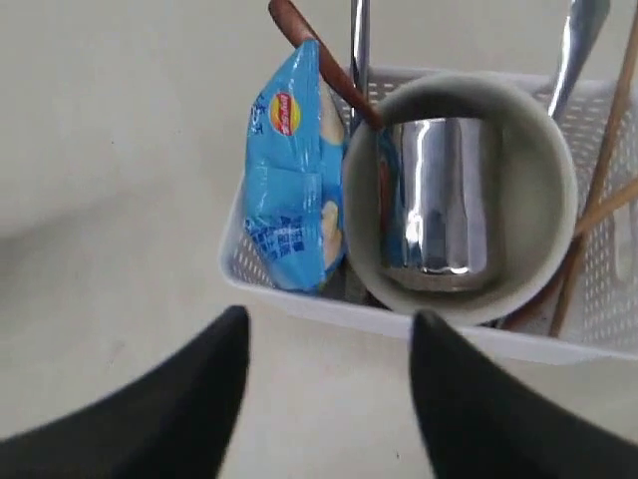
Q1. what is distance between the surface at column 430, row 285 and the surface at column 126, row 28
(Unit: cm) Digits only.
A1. 40.6

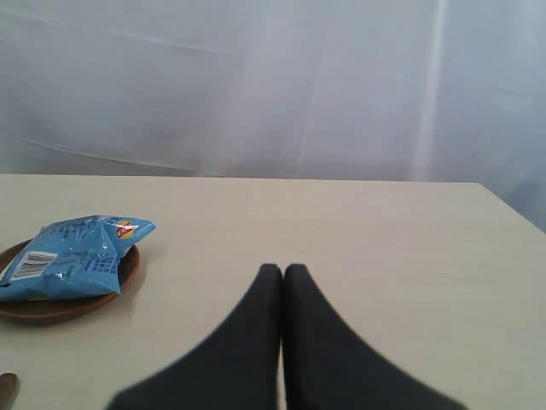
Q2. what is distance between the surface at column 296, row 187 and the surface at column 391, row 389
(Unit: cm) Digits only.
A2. 62.2

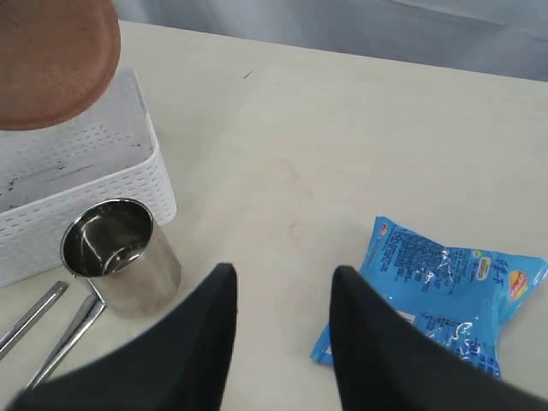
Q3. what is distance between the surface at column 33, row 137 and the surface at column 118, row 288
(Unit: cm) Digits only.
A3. 21.4

